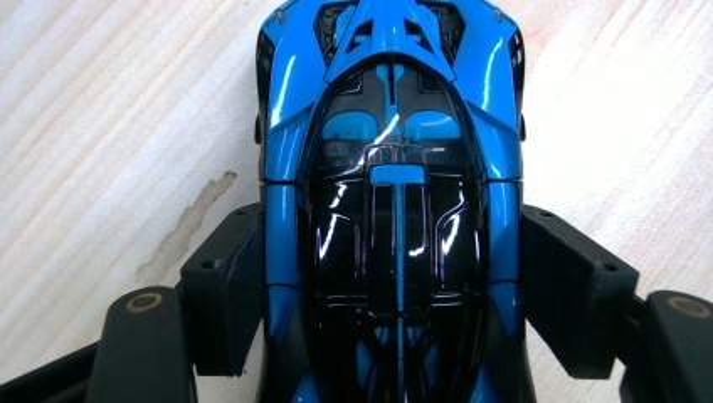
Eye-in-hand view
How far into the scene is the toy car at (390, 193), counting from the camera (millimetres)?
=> Approximately 75 mm
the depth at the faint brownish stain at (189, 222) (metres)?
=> Approximately 0.114 m
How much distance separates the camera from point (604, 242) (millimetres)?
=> Approximately 110 mm
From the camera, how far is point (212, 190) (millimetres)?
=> Approximately 115 mm
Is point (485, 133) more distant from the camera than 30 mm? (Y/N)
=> Y
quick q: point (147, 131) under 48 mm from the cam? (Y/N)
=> N
